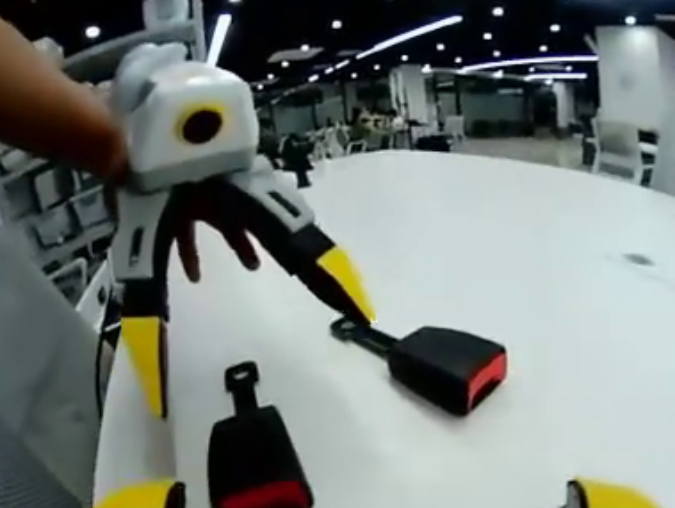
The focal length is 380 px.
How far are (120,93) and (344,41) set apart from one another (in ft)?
21.096

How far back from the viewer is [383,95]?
6.170 m

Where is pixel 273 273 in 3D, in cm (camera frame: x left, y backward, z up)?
(8.3, -48.3, -2.4)

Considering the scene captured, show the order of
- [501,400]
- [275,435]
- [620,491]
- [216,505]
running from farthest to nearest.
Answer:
[501,400]
[275,435]
[216,505]
[620,491]

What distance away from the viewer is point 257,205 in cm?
22.1

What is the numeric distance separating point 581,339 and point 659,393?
84 millimetres

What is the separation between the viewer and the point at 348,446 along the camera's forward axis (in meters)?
0.201

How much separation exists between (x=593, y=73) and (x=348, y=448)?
644.1 centimetres

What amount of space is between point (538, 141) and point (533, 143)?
128 millimetres

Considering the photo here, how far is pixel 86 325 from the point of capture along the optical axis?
346 mm

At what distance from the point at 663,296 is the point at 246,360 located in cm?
42.1

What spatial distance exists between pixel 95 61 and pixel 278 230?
9.423ft

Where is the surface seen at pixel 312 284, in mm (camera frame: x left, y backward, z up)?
(14, -212, -17)

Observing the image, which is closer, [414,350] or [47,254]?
[414,350]

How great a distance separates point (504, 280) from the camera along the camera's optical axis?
1.215ft

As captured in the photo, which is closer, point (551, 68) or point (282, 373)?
point (282, 373)

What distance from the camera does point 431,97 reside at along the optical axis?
5910 millimetres

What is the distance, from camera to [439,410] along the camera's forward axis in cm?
21.5

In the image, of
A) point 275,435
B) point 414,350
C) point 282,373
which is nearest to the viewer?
point 275,435

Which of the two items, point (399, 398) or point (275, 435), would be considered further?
point (399, 398)

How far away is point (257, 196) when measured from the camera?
223 millimetres

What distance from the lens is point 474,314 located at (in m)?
0.316

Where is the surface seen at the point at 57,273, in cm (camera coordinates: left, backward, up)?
(163.9, -176.7, -3.1)
